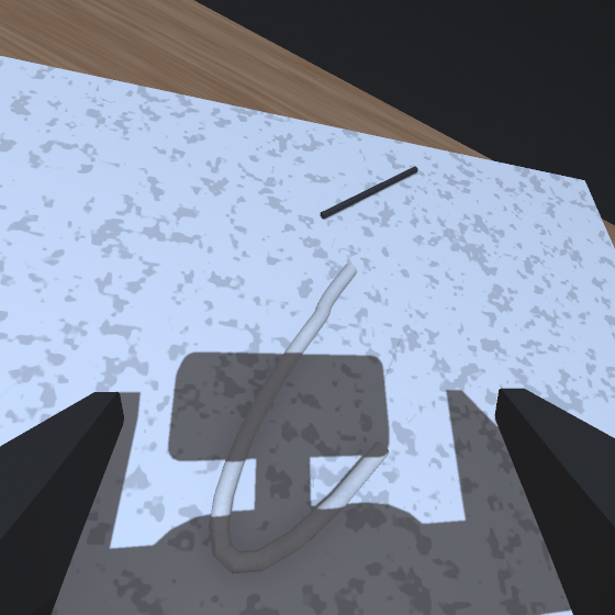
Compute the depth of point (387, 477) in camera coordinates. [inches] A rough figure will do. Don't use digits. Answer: Six inches.
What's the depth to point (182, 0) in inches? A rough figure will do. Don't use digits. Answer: Eleven inches.
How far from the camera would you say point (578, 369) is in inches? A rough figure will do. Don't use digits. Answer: Eight inches.
